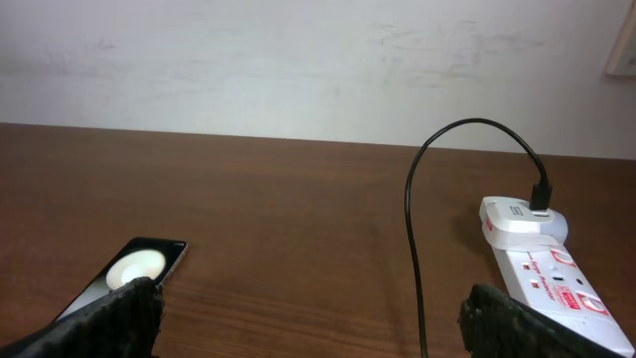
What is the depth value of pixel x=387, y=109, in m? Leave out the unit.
0.582
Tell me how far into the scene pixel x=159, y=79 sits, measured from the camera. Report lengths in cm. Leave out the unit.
63.0
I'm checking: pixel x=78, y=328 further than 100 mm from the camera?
No
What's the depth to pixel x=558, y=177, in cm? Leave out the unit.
50.0
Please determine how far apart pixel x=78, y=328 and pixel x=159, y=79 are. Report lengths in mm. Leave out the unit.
662
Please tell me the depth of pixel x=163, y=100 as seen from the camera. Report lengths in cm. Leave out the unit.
65.1
